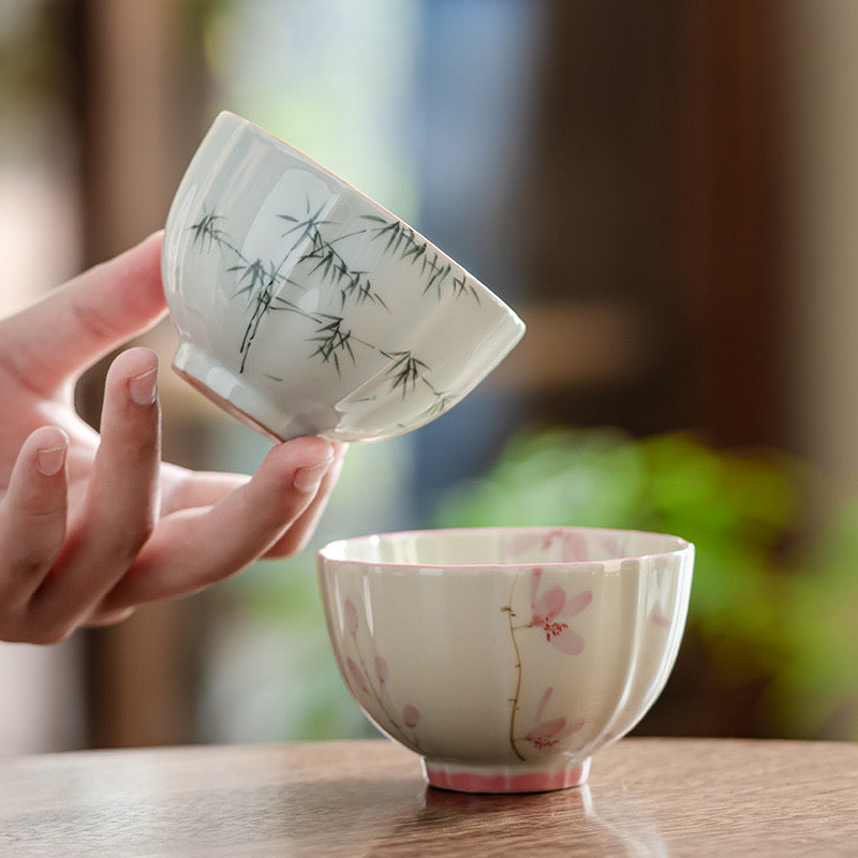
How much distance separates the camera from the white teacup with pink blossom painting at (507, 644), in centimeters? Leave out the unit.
37.9

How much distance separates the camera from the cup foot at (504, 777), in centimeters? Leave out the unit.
39.5

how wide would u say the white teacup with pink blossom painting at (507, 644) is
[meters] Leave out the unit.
0.076

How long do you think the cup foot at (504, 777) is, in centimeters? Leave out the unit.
3.6

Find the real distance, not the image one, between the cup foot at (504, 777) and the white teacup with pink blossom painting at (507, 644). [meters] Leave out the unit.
0.035

